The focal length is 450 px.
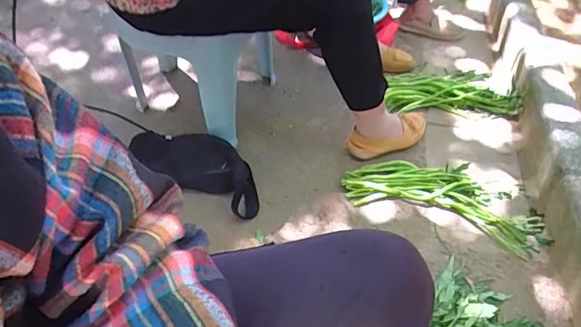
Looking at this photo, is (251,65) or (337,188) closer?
(337,188)

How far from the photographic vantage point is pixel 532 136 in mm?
1166

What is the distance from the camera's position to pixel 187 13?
0.954 m

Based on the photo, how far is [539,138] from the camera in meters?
1.141

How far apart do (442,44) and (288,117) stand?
620mm

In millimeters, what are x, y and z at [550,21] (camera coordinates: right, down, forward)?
(971, -533, 1667)

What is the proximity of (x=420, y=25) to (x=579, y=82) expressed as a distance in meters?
0.527

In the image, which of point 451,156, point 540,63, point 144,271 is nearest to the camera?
point 144,271

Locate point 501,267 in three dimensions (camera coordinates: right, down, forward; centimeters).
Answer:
(44.9, 22.3, 94.8)

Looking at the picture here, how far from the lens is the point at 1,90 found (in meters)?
0.245

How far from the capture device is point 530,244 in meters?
0.983

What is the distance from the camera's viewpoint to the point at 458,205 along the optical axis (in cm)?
104.1

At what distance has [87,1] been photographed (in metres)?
1.646

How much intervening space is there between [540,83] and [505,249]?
20.47 inches

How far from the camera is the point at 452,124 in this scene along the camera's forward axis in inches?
49.29

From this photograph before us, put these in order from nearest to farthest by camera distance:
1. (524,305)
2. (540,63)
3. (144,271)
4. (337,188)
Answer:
(144,271) < (524,305) < (337,188) < (540,63)

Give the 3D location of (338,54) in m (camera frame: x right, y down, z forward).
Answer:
(0.118, -0.265, 1.089)

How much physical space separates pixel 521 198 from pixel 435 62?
0.600m

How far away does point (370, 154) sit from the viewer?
1122mm

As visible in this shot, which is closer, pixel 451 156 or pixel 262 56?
pixel 451 156

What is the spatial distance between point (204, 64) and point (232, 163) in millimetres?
231

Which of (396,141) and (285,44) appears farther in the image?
(285,44)
